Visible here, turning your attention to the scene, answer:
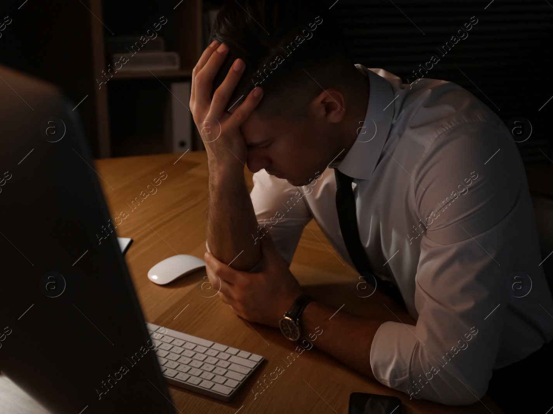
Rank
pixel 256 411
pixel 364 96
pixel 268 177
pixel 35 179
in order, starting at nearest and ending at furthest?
pixel 35 179, pixel 256 411, pixel 364 96, pixel 268 177

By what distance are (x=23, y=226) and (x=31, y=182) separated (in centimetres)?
4

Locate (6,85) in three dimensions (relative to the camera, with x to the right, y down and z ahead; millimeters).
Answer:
(-165, -74, 297)

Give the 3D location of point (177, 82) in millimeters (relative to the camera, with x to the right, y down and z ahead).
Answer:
(-509, -642, 2496)

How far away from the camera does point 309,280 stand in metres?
1.15

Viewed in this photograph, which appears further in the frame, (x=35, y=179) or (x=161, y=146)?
(x=161, y=146)

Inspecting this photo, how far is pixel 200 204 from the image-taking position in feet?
4.78

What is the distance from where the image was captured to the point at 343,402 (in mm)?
787

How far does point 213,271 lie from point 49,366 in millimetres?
691

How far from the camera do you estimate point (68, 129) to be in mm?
283

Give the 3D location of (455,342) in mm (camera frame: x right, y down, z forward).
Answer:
(311, 236, 834)

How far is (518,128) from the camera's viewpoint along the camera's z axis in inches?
45.6

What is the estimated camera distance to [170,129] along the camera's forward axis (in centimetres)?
250

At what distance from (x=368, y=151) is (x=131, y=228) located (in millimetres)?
677

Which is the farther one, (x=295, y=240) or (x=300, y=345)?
(x=295, y=240)

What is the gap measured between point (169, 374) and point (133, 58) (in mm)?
1893

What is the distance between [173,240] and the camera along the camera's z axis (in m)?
1.29

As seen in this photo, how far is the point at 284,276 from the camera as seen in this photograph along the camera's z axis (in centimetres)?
103

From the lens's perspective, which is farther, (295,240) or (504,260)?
(295,240)

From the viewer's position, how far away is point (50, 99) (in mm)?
275

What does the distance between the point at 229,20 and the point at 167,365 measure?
0.70 meters

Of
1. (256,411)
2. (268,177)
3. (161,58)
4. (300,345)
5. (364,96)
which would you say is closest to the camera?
(256,411)

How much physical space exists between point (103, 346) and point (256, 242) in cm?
76
